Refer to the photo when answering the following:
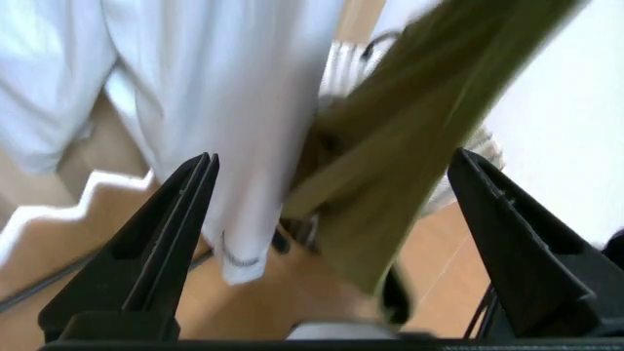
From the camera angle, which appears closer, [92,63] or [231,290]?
[92,63]

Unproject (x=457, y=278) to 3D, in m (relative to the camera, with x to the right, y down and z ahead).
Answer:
(0.422, 0.294, 0.907)

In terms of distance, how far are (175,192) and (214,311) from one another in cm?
69.7

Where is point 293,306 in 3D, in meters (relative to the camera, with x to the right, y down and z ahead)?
(-0.042, 0.334, 0.809)

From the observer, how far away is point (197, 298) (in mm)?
746

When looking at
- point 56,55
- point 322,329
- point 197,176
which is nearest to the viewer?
point 197,176

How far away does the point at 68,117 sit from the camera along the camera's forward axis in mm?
455

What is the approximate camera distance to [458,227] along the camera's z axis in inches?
39.92

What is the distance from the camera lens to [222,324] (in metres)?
0.73

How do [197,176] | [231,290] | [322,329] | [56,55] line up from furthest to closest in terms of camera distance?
[231,290] > [322,329] > [56,55] > [197,176]

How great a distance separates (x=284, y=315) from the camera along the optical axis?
791mm

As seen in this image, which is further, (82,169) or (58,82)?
(82,169)

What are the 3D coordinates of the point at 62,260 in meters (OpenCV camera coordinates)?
(-0.551, 0.190, 0.701)

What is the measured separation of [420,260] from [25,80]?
0.92 m

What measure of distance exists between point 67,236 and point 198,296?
1.092ft

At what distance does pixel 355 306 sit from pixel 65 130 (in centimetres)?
73.2

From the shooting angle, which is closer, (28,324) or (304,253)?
(28,324)

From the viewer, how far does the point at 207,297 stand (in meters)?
0.76

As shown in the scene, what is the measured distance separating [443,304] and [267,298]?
469 mm

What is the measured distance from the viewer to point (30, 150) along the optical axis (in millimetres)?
538

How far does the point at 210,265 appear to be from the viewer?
0.80m

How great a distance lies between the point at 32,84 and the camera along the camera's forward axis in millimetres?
407
